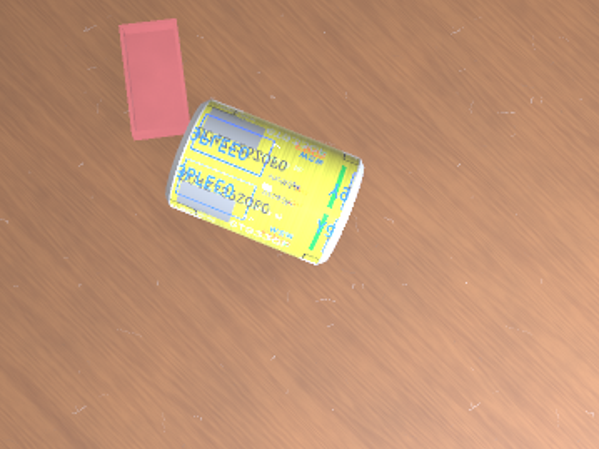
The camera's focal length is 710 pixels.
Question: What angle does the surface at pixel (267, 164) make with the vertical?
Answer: Approx. 85°

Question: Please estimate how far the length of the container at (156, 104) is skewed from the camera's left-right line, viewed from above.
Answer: Approx. 82°

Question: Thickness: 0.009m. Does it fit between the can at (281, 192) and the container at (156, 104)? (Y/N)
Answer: N

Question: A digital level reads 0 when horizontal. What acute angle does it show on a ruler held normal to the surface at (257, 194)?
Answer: Approx. 65°

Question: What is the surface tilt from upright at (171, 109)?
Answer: Approx. 90°

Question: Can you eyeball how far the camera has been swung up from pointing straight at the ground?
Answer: Approx. 10°

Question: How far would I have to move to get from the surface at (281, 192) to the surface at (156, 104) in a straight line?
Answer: Approx. 0.132m

